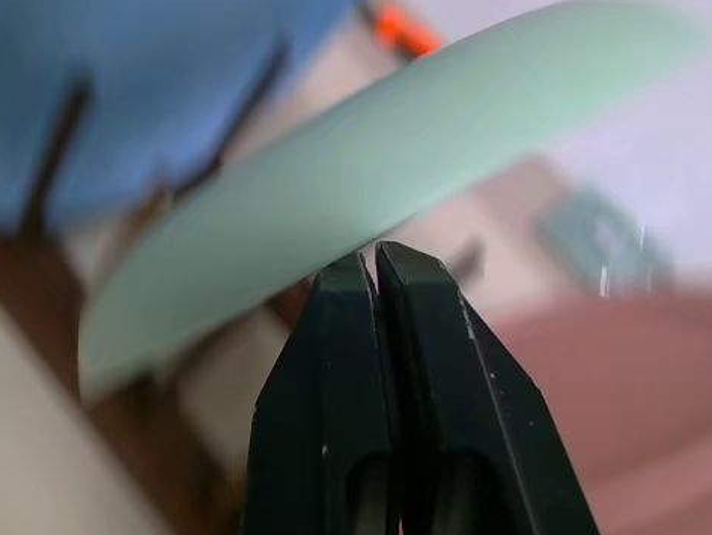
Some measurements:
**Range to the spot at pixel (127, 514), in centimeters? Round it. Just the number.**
20

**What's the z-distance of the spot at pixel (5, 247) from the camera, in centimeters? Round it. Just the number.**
20

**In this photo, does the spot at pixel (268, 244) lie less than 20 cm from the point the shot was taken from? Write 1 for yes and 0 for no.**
1

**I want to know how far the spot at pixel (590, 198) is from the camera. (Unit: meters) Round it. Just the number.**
0.59

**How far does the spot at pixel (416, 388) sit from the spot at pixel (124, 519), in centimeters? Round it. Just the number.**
17

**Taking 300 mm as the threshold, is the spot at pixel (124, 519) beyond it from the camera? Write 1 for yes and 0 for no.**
0

